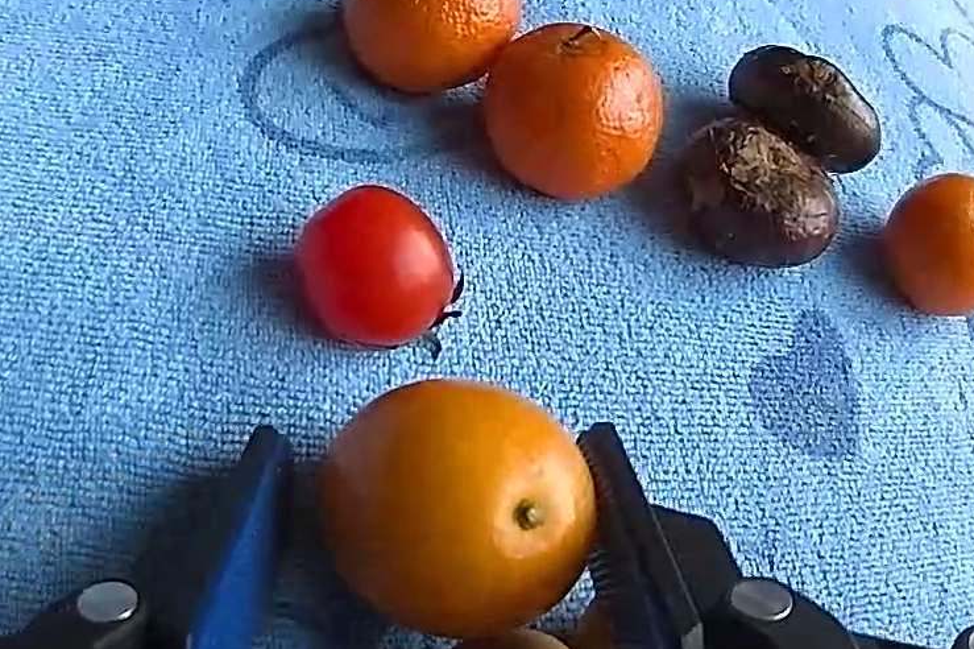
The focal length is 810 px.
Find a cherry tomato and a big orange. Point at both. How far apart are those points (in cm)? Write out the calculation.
Cherry tomato: pixel (372, 257), depth ≈ 13.1 cm
Big orange: pixel (459, 501), depth ≈ 9.4 cm
Difference across the image ≈ 3.1 cm
Depth difference = 13.1 - 9.4 = 3.7 cm
Distance = √(difference across the image² + depth difference²) = √(3.1² + 3.7²) = 4.8 cm
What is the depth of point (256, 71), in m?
0.178
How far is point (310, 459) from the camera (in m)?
0.129
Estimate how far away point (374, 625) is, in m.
0.115
